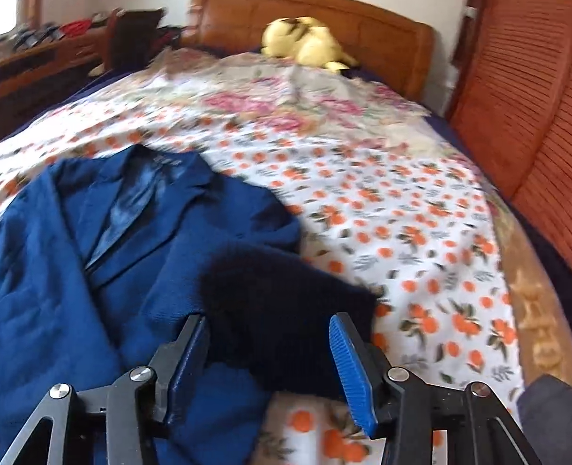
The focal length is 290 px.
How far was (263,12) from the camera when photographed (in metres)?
1.260

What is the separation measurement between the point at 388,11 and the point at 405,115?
0.813 meters

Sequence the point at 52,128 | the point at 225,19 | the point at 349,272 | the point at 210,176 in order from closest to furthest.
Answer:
the point at 349,272 → the point at 210,176 → the point at 52,128 → the point at 225,19

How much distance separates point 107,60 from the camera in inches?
33.59

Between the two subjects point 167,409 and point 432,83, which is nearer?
point 167,409

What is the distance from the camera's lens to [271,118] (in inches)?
28.34

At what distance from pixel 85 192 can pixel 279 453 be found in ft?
1.387

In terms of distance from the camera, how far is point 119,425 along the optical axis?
48 mm

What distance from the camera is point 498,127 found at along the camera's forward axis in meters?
0.812

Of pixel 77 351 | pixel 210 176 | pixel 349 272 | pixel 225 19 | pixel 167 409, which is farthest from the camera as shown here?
pixel 225 19

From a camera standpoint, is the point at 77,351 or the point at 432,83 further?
the point at 432,83

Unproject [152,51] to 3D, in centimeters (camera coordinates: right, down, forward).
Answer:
(-64.6, -91.0, 112.3)

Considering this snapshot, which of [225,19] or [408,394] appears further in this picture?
[225,19]

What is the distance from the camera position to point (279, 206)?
0.382 meters

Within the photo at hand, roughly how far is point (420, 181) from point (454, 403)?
1.863 feet

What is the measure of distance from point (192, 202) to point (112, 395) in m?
0.329

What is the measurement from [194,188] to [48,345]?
280 millimetres

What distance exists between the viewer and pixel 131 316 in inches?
9.67

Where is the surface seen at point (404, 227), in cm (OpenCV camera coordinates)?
(18.8, -0.9, 43.3)

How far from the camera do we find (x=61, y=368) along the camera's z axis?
17.8 cm

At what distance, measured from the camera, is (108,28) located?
0.753m

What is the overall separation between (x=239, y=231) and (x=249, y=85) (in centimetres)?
84.4

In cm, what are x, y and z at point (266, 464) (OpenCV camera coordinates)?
(-1.2, 17.3, 16.5)
